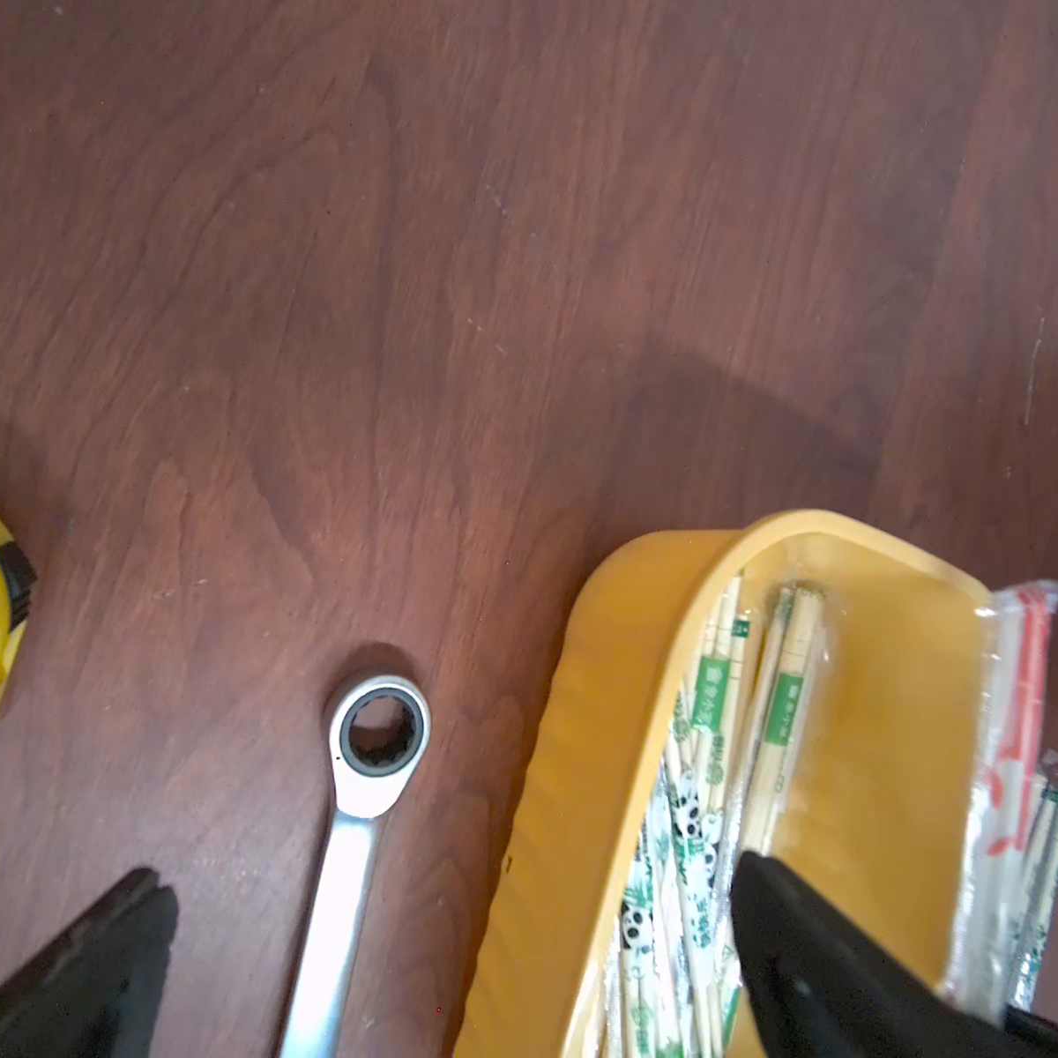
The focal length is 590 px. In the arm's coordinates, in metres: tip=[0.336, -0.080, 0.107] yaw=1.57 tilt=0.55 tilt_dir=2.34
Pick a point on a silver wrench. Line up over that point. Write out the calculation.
Silver wrench: pixel (369, 773)
Going straight down, the gripper lands at: (348, 697)
Error right in the picture ≈ 0.006 m
Error up in the picture ≈ -0.022 m
Picture right, in the arm's axes = (cos(yaw), sin(yaw)) = (cos(1.57), sin(1.57)) = (0.001, 1.000)
Picture up, in the arm's axes = (-sin(yaw), cos(yaw)) = (-1.000, 0.001)
Move = error right × picture right + error up × picture up = 0.006 × (0.001, 1.000) + (-0.022) × (-1.000, 0.001) = (0.022, 0.006) m
New position = tip + move = (0.336, -0.080) + (0.022, 0.006) = (0.358, -0.074) m
Length of the move = √(0.022² + 0.006²) = 0.023 m
Lined up before moving (within 0.02 m)? 0.023 ≥ 0.02, so no
